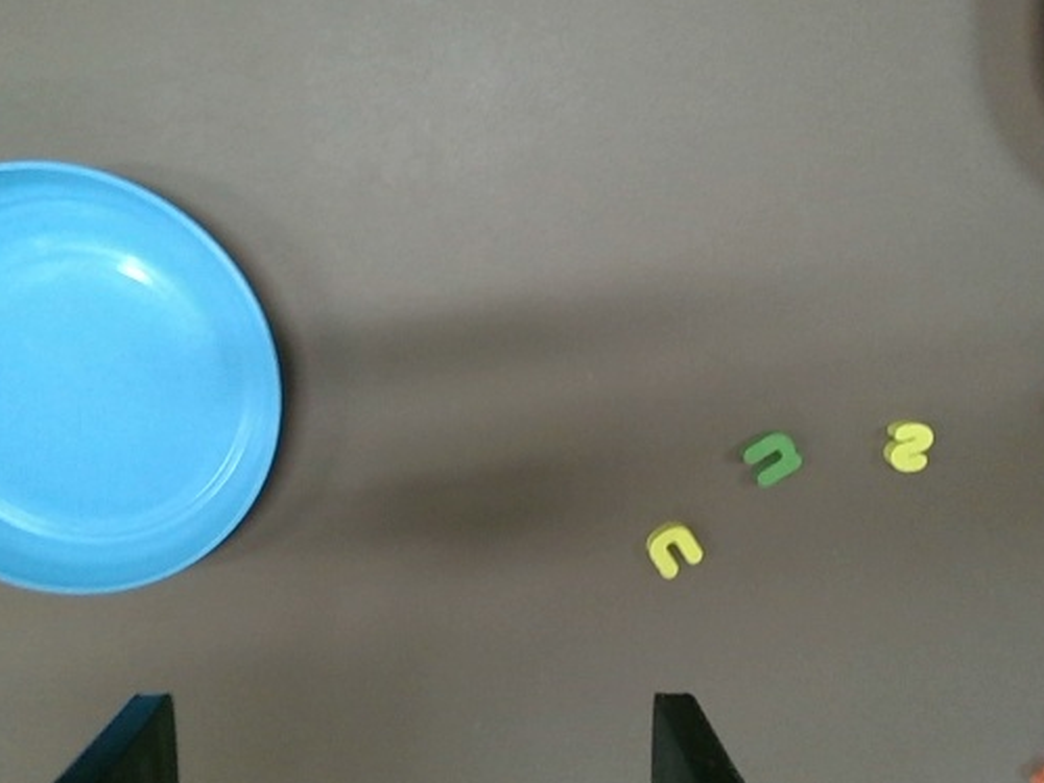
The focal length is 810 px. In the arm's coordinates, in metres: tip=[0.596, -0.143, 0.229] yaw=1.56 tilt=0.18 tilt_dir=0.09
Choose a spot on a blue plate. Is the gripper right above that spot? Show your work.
Blue plate: pixel (55, 374)
Where the gripper would land: (435, 405)
Error right in the picture ≈ -0.175 m
Error up in the picture ≈ 0.022 m
Picture right, in the arm's axes = (cos(yaw), sin(yaw)) = (cos(1.56), sin(1.56)) = (0.011, 1.000)
Picture up, in the arm's axes = (-sin(yaw), cos(yaw)) = (-1.000, 0.011)
Move = error right · picture right + error up · picture up = -0.175 · (0.011, 1.000) + 0.022 · (-1.000, 0.011) = (-0.024, -0.175) m
Target = tip + move = (0.596, -0.143) + (-0.024, -0.175) = (0.572, -0.318) m
Length of the move = √((-0.024)² + (-0.175)²) = 0.177 m
Lined up (within 0.02 m)? 0.177 ≥ 0.02, so no
